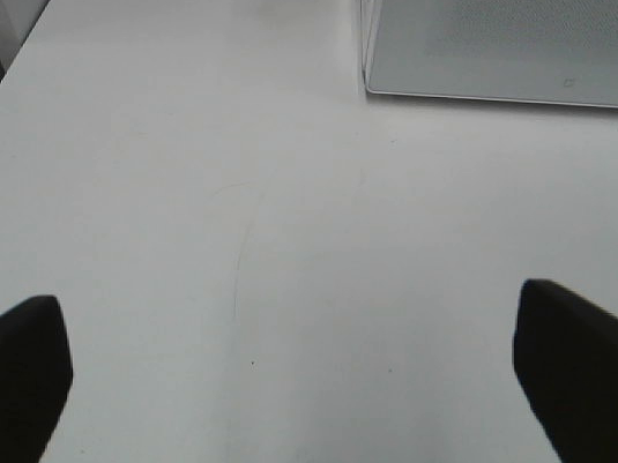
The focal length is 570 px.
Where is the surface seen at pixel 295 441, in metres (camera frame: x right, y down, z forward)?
(-0.009, 0.128, 0.359)

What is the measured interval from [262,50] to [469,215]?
27.7 centimetres

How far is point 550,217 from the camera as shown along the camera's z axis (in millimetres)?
470

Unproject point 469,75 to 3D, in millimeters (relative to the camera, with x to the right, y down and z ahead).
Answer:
(143, -139, 508)

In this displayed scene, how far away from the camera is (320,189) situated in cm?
47.8

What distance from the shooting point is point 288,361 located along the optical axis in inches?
15.29

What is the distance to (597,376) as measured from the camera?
0.097 meters

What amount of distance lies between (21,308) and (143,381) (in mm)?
286

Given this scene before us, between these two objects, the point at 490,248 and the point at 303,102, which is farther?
the point at 303,102

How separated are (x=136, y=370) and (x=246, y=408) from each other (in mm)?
78

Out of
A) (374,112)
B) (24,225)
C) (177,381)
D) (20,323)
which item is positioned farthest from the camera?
(374,112)

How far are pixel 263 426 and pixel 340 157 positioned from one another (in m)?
0.238

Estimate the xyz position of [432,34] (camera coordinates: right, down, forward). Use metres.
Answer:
(0.103, -0.164, 0.470)

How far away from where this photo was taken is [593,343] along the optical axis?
97 mm

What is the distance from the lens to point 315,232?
452 millimetres

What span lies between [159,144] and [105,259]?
0.404ft

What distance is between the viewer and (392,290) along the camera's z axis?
42.5 cm

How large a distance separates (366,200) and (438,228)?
61 mm

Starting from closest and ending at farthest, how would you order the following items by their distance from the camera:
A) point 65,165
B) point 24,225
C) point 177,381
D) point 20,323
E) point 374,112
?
point 20,323
point 177,381
point 24,225
point 65,165
point 374,112

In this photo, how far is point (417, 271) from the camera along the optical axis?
17.12 inches

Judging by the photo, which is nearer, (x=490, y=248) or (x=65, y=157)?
(x=490, y=248)

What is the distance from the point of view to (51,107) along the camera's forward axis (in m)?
0.522

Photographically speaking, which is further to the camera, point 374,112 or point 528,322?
point 374,112
